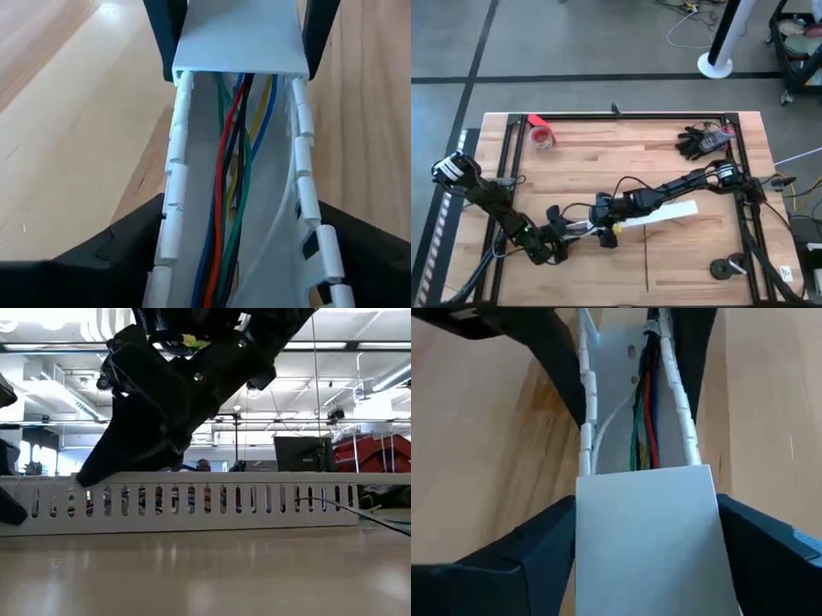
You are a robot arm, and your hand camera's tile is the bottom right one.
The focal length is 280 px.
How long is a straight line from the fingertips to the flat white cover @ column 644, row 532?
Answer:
Measured at the fingertips, my distance to the flat white cover @ column 644, row 532 is 2.5 cm.
